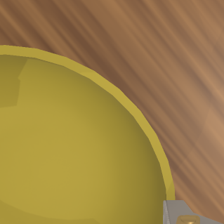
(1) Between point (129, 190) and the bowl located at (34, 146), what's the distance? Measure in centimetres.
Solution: 4 cm
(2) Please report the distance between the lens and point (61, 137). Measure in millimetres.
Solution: 160 mm
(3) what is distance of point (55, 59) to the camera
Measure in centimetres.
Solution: 12 cm
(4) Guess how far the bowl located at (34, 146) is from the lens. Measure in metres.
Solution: 0.16 m
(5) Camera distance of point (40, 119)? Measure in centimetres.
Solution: 16 cm
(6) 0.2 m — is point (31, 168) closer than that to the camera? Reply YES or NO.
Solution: YES
